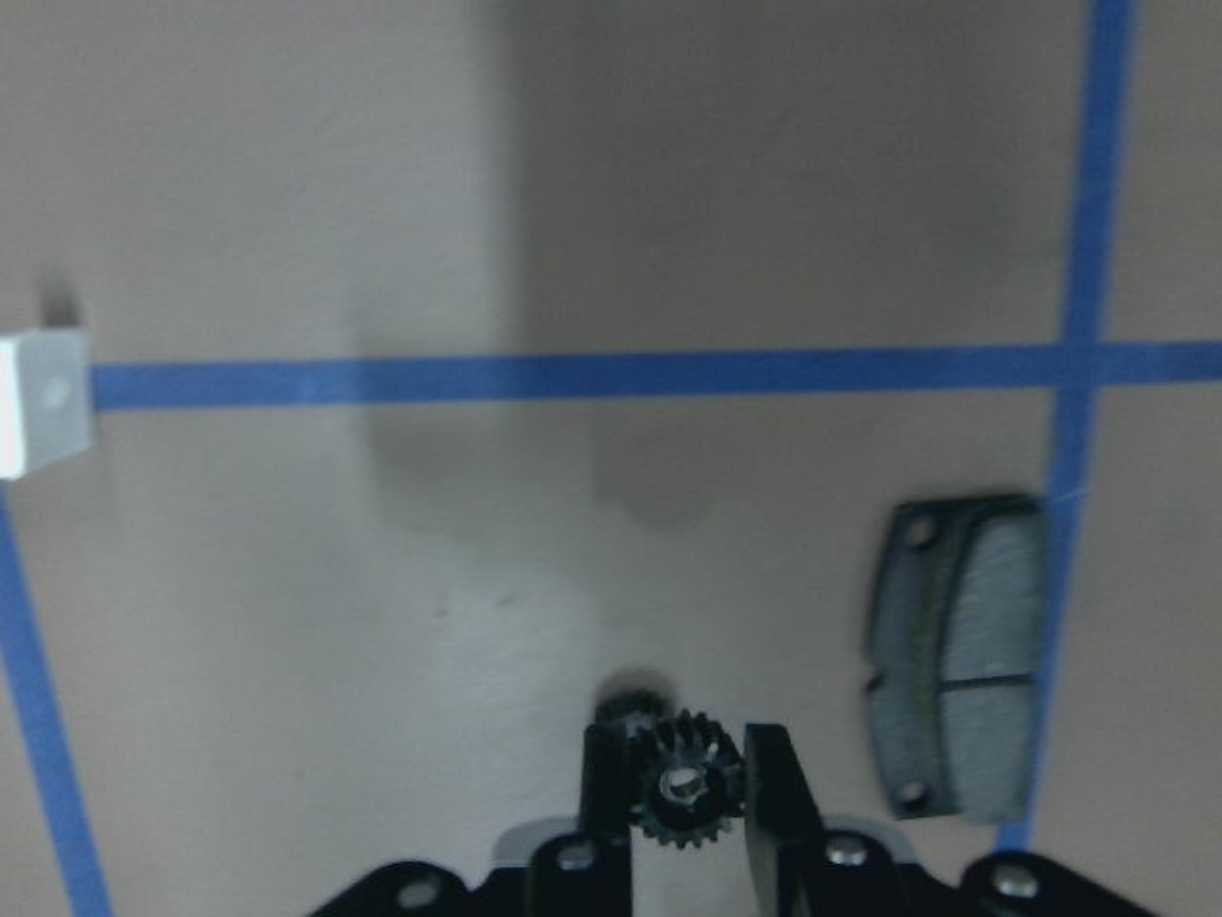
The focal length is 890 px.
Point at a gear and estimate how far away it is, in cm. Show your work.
Pixel: (690, 765)
Edge pixels: (642, 779), (743, 779)
Span in pixels = 743 - 642 = 101 px
Real span ≈ 1.6 cm
Depth = focal length * real span / span in pixels = 890 * 1.6 / 101 = 14.1 cm
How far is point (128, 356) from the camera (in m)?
0.184
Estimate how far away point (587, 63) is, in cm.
17.4
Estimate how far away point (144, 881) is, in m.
0.224
